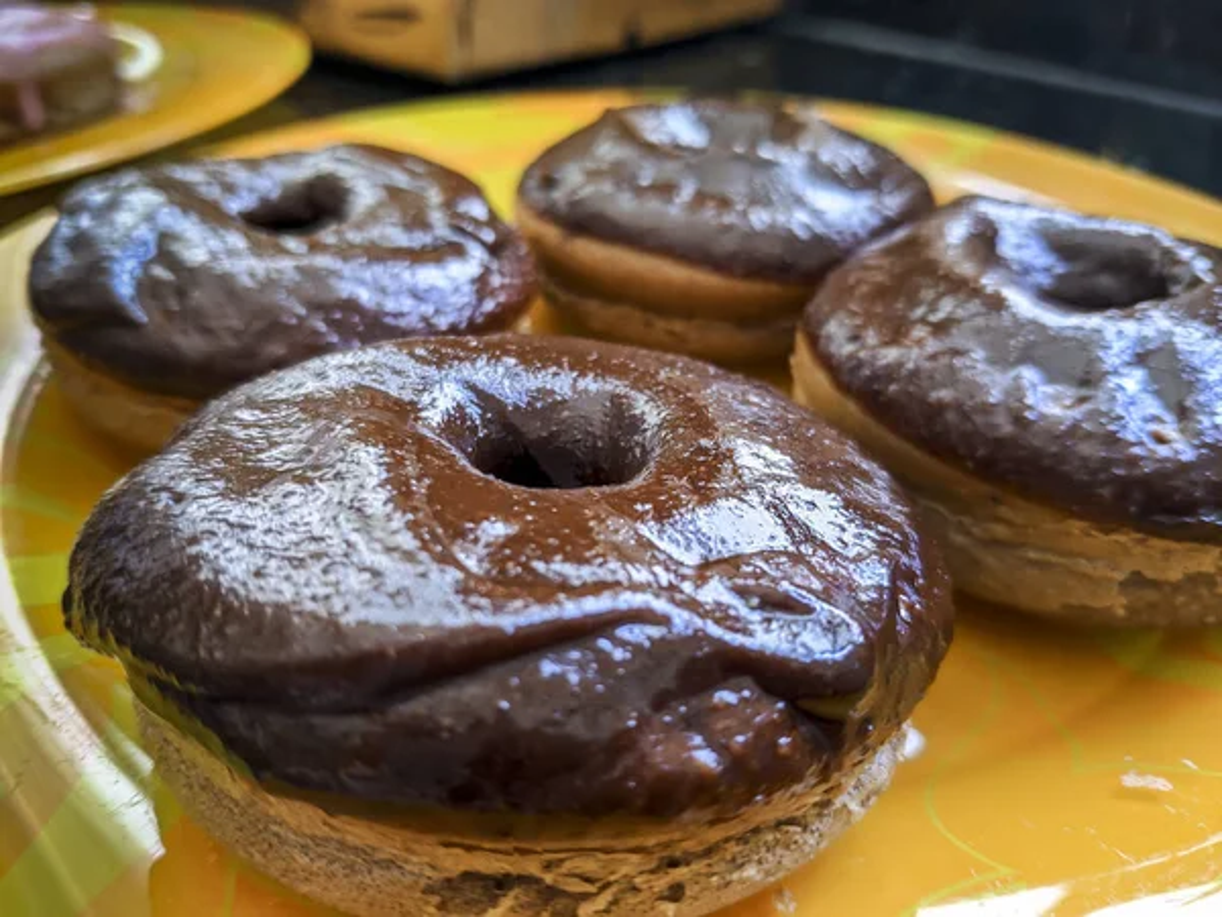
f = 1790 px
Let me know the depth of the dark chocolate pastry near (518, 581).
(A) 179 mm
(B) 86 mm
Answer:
(A) 179 mm
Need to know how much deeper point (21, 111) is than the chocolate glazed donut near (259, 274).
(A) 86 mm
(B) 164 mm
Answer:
(A) 86 mm
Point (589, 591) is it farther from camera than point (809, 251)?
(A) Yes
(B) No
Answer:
(B) No
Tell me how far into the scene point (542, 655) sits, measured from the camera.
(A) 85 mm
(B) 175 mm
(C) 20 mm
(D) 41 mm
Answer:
(B) 175 mm
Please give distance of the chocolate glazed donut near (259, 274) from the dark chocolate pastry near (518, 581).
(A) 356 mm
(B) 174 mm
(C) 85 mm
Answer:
(C) 85 mm
